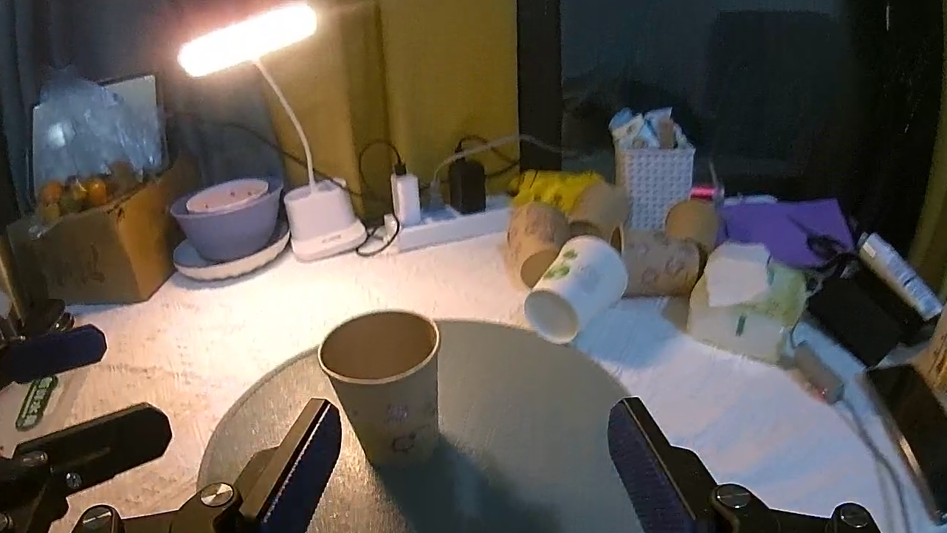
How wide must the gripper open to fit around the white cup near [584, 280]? approximately 56 millimetres
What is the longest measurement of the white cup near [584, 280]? approximately 101 millimetres
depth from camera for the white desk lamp approximately 593 millimetres
